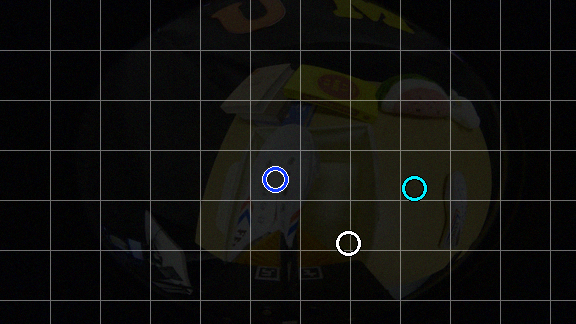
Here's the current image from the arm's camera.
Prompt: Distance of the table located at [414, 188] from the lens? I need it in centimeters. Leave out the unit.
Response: 24.8

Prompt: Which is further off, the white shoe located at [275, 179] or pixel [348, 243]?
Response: pixel [348, 243]

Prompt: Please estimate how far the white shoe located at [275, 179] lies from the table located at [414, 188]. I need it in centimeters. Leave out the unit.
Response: 32.9

